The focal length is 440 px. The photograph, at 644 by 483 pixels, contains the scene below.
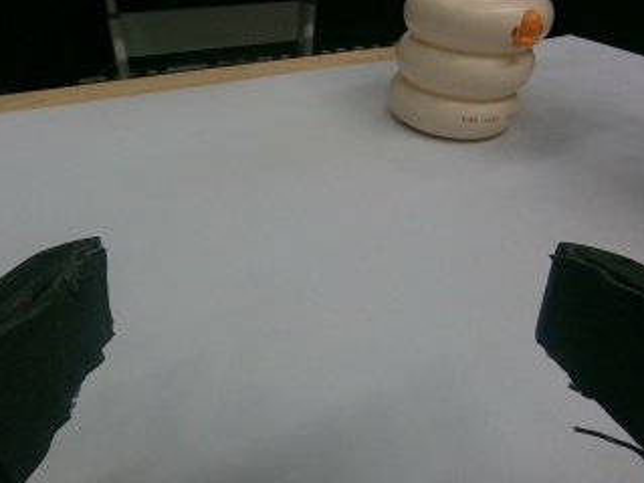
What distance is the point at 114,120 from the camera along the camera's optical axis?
0.334 m

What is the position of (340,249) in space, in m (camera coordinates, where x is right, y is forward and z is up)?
(0.009, 0.239, -0.004)

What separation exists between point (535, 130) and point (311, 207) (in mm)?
229

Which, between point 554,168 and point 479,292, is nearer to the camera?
point 479,292

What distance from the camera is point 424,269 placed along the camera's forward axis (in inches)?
9.20

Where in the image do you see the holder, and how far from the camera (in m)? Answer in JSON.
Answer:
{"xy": [465, 69], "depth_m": 0.316}

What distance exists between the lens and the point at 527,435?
16.9 centimetres

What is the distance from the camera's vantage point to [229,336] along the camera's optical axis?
0.187 m

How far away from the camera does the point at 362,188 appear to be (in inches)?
11.32

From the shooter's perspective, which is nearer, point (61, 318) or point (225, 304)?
point (61, 318)

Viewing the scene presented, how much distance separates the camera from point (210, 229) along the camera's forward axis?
0.794 feet

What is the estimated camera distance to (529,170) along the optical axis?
0.326 m

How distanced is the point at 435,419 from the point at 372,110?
0.285 m

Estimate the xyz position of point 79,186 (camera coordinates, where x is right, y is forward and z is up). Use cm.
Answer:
(-15.2, 26.2, 3.4)

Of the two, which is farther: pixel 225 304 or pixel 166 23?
pixel 166 23

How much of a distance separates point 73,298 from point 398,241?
19.7 centimetres

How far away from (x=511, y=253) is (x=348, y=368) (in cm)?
12.5

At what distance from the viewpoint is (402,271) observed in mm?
230
